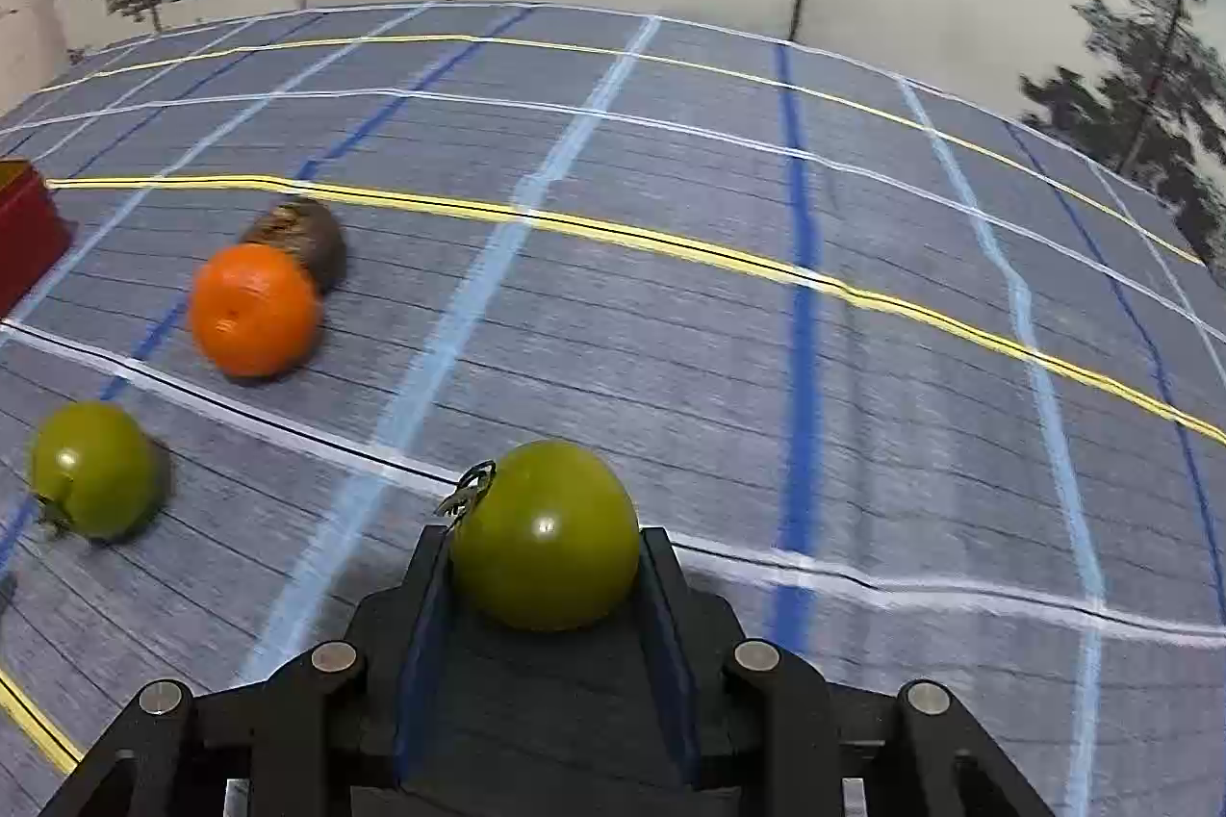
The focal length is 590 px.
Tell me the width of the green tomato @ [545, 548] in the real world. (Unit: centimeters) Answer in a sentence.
The breadth of the green tomato @ [545, 548] is about 3.5 cm.
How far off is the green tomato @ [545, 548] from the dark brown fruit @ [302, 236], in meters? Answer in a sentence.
distance from the dark brown fruit @ [302, 236] to the green tomato @ [545, 548] is roughly 0.130 m
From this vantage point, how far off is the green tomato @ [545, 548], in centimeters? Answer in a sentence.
The z-distance from the camera to the green tomato @ [545, 548] is 9.7 cm.
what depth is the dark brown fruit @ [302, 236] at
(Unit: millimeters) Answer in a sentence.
The dark brown fruit @ [302, 236] lies at roughly 171 mm from the camera.
